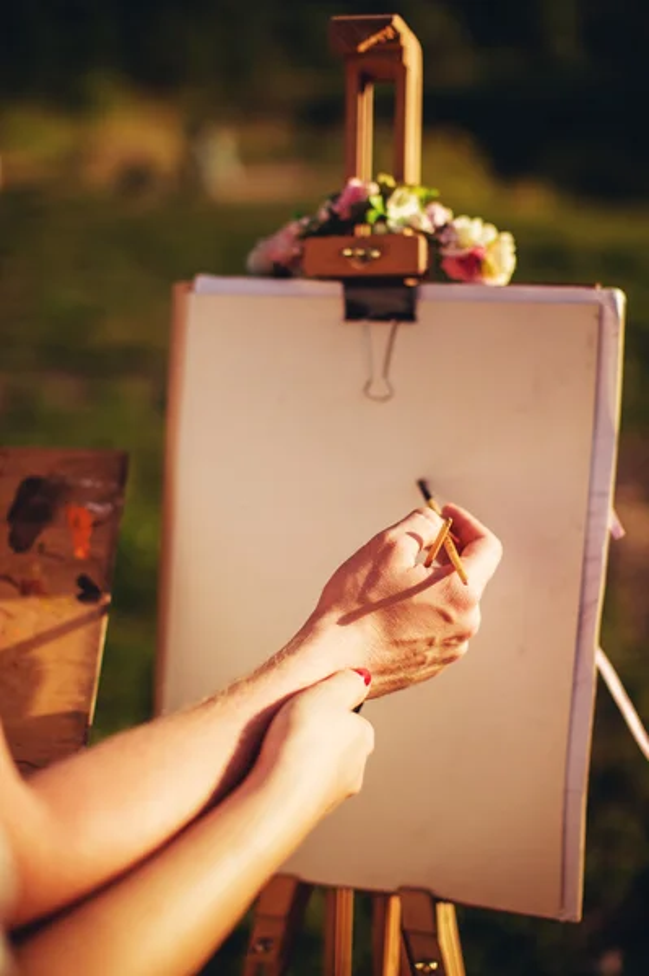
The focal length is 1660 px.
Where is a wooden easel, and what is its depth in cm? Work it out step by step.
Location: (282, 900)
Endpoints: (347, 971), (386, 15)
Apparent size = √((386 - 347)² + (971 - 15)²) = 957 px
Actual size ≈ 97.7 cm
Depth = focal length · actual size / apparent size = 1660 · 97.7 / 957 = 169.5 cm
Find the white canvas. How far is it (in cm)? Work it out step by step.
Location: (358, 479)
Endpoints: (329, 283), (509, 908)
Apparent size = √((509 - 329)² + (908 - 283)²) = 650 px
Actual size ≈ 65.4 cm
Depth = focal length · actual size / apparent size = 1660 · 65.4 / 650 = 167.0 cm
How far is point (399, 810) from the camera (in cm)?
167.8
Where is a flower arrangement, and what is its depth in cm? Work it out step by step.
Location: (394, 217)
Endpoints: (257, 243), (511, 236)
Apparent size = √((511 - 257)² + (243 - 236)²) = 254 px
Actual size ≈ 25.9 cm
Depth = focal length · actual size / apparent size = 1660 · 25.9 / 254 = 169.3 cm
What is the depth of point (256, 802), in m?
1.288
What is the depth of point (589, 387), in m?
1.625
